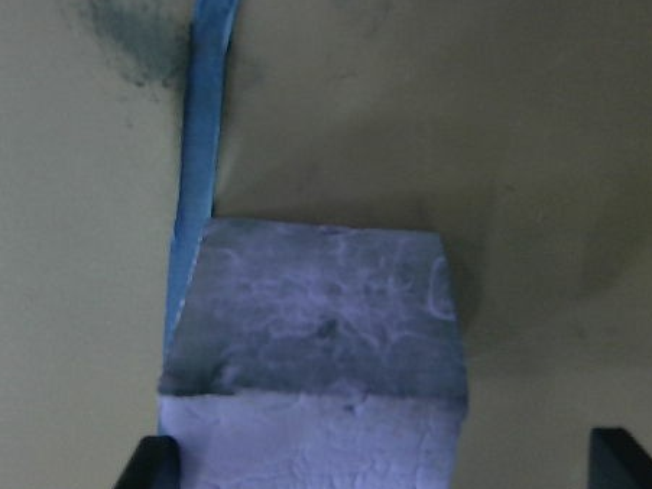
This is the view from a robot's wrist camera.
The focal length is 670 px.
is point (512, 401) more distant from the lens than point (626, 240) Yes
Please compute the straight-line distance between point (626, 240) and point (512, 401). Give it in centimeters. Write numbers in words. Six centimetres
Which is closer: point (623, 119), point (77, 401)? Point (623, 119)
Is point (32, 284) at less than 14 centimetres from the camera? No
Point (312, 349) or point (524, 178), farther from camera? Point (524, 178)
